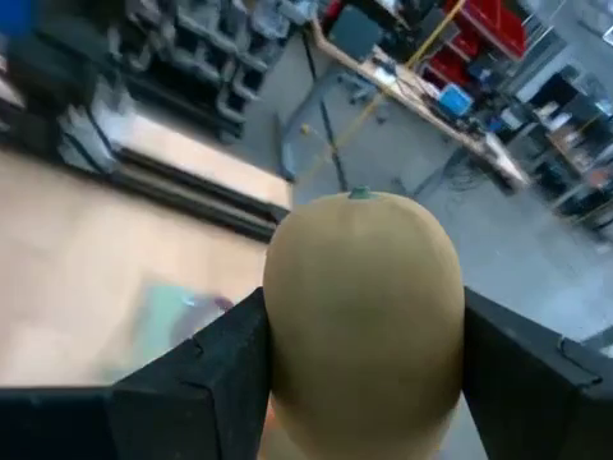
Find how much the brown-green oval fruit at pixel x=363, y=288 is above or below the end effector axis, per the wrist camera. up 1.7 cm
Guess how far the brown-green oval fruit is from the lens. approximately 8.1 cm
